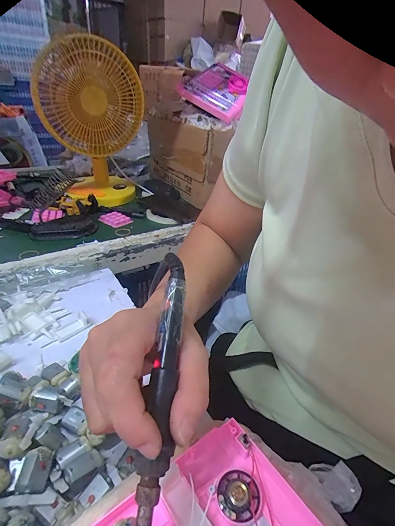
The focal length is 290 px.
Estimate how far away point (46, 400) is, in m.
0.248
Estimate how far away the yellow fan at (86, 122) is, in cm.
64.7
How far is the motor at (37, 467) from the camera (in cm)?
21.3
